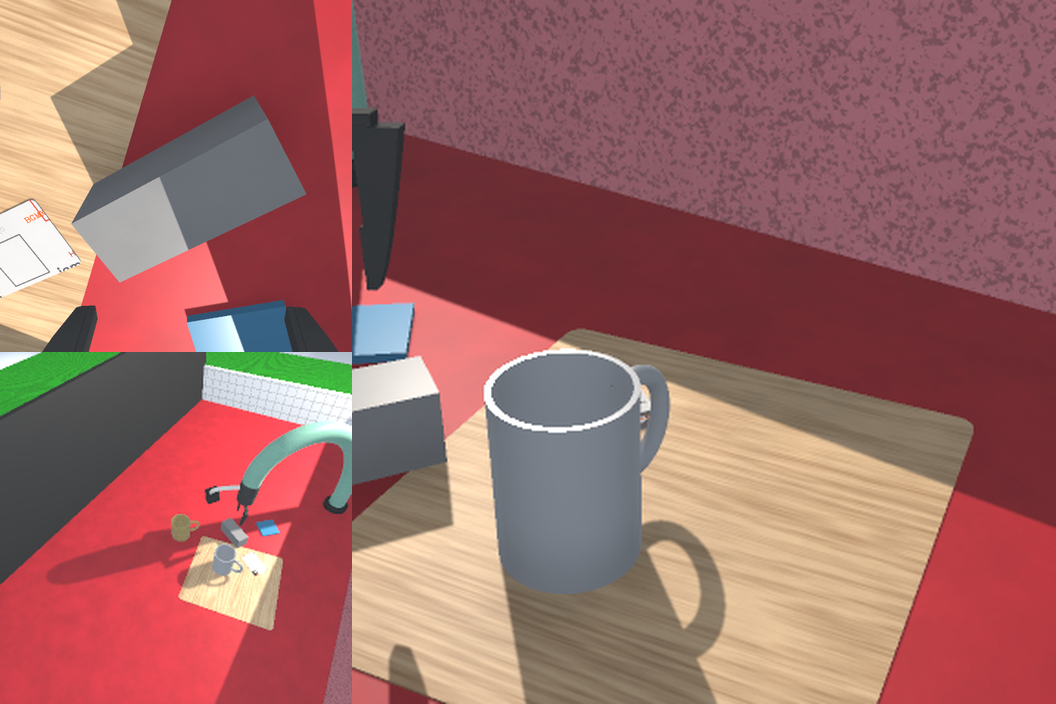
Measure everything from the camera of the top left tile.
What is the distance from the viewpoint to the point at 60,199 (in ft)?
0.77

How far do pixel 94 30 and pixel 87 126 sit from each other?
5.1 centimetres

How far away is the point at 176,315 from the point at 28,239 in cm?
11.3

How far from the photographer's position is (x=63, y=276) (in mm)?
260

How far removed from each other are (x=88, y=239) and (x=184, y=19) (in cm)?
12.0

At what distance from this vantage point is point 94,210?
0.614 ft

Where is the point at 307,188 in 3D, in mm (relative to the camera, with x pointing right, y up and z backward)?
(79, -7, -224)

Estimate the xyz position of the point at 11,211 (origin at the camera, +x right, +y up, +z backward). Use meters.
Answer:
(-0.102, -0.022, -0.239)

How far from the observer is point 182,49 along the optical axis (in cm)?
19.5

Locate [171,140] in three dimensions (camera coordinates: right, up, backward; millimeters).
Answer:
(-2, 20, -216)

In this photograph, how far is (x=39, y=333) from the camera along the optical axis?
0.931ft

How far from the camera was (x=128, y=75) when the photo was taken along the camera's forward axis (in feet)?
0.66

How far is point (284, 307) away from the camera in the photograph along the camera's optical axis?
0.26m

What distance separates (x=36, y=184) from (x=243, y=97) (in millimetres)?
132

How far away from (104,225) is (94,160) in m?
0.05

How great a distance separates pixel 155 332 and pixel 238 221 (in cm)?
14.1

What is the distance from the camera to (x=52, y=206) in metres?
0.24

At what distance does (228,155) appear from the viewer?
6.68 inches
